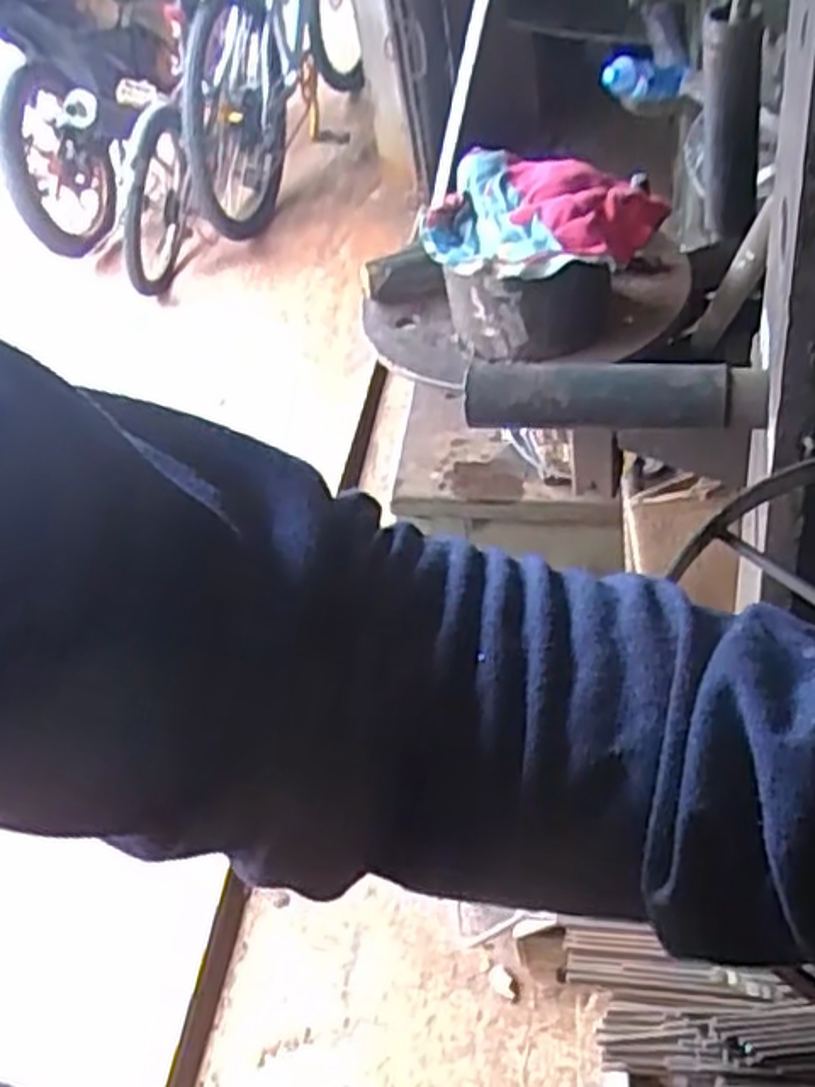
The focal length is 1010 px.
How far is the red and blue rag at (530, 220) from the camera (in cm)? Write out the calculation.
Endpoints: (431, 208), (659, 231)
Real size ≈ 14.6 cm
Apparent size = √((659 − 431)² + (231 − 208)²) = 229 px
Depth = focal length × real size ÷ apparent size = 1010 × 14.6 ÷ 229 = 64.4 cm
